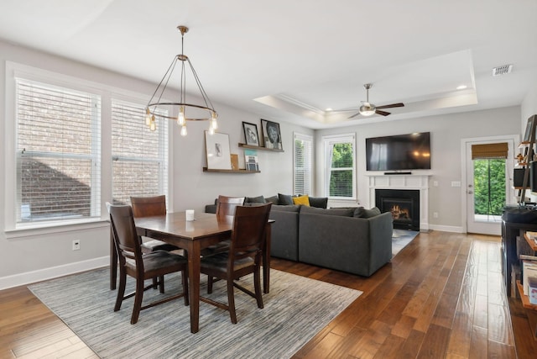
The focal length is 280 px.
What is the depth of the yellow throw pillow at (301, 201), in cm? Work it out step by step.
Opposite edges: (293, 200), (309, 200)
Physical span ~ 34.3 cm
Span in pixels = 309 - 293 = 16 px
Depth = focal length * physical span / span in pixels = 280 * 34.3 / 16 = 600.2 cm
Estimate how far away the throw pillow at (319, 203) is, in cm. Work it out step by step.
Opposite edges: (309, 202), (327, 203)
Physical span ~ 39.4 cm
Span in pixels = sqrt((327 - 309)**2 + (203 - 202)**2) = 18 px
Depth = focal length * physical span / span in pixels = 280 * 39.4 / 18 = 612.9 cm
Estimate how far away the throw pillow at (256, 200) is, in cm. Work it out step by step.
Opposite edges: (245, 199), (265, 199)
Physical span ~ 34.8 cm
Span in pixels = 265 - 245 = 20 px
Depth = focal length * physical span / span in pixels = 280 * 34.8 / 20 = 487.2 cm
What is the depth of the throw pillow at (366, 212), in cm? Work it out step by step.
Opposite edges: (353, 212), (380, 213)
Physical span ~ 32.7 cm
Span in pixels = sqrt((380 - 353)**2 + (213 - 212)**2) = 27 px
Depth = focal length * physical span / span in pixels = 280 * 32.7 / 27 = 339.1 cm
